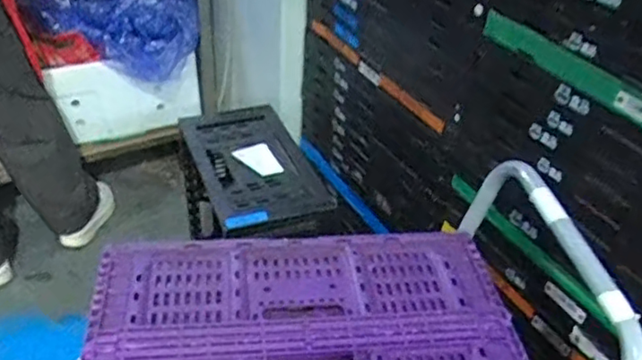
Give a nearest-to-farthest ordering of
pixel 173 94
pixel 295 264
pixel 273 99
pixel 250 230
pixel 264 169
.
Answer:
pixel 295 264 → pixel 250 230 → pixel 264 169 → pixel 273 99 → pixel 173 94

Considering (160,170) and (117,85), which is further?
(160,170)

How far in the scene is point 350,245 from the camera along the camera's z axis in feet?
3.24

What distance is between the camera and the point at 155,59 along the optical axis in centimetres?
171.0

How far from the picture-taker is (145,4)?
1676mm

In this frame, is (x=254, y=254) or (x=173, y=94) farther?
(x=173, y=94)

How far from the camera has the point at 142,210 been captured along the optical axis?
1966 millimetres

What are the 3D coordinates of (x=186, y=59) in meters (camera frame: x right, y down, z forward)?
(-0.372, -0.335, 1.723)

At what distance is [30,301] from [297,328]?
1.09 meters

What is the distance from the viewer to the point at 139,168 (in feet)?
6.47

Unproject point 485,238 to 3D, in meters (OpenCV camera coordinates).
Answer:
(0.282, 0.101, 1.063)

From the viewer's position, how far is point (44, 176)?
1661 mm

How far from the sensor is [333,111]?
1460 mm

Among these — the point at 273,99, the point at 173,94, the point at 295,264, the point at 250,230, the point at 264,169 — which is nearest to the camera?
the point at 295,264

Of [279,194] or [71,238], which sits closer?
[279,194]

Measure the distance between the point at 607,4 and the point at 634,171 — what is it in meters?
0.21

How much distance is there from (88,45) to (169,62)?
22.8 centimetres

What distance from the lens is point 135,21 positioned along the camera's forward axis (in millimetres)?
1689

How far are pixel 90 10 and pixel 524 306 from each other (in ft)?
4.38

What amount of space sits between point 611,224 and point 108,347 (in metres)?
0.69

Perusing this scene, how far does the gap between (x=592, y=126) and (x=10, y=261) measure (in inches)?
58.12

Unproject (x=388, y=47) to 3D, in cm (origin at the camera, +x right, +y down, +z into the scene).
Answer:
(13.4, -26.4, 122.8)

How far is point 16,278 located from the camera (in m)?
1.66
